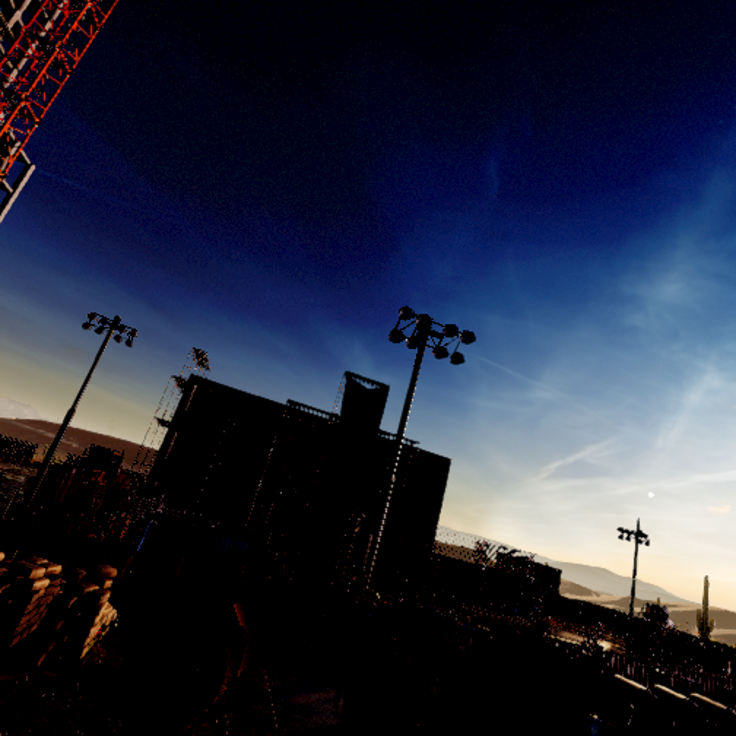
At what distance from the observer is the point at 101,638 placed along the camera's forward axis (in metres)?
11.5

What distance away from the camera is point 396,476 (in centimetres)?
4152

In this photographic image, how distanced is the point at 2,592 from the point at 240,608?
195 inches

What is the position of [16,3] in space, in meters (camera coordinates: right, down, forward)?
(-36.52, -37.98, 49.18)

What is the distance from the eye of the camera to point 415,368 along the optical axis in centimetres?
1611

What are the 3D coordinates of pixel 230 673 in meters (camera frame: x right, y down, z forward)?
(-2.57, 5.73, 8.84)

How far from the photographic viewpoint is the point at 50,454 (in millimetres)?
24663

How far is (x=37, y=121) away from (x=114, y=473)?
86.2 ft

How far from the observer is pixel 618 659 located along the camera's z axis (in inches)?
1496

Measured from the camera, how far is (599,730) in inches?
558

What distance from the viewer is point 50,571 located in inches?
447

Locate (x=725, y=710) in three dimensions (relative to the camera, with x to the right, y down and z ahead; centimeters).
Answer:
(1202, 1150, 1554)

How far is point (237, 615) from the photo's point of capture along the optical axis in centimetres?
889

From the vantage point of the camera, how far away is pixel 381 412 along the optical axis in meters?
40.4
